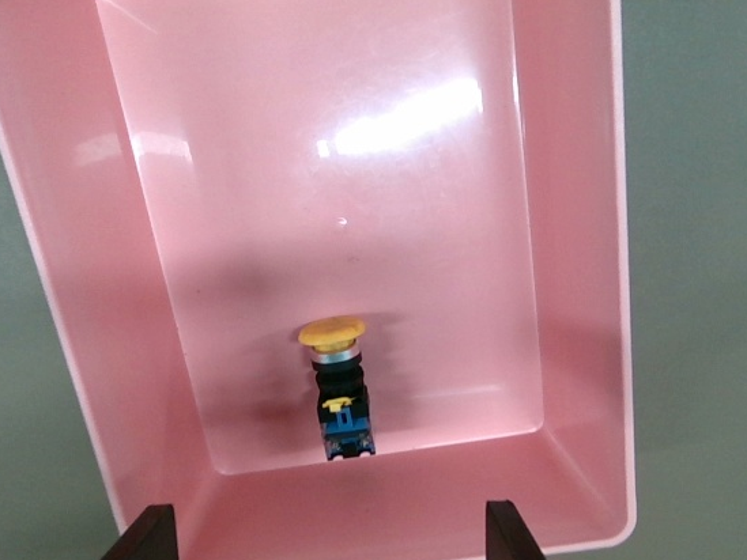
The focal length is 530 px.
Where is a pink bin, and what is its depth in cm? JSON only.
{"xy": [241, 167], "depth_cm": 29.8}
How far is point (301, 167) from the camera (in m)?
0.30
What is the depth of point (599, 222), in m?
0.23
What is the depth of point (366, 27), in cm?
27.8
